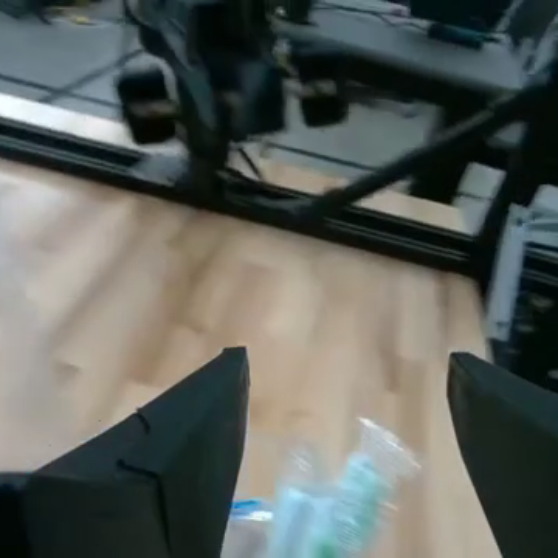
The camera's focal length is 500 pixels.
1. After going 5 in forward, am I still short of the brush tops near [344, 479]?
Yes
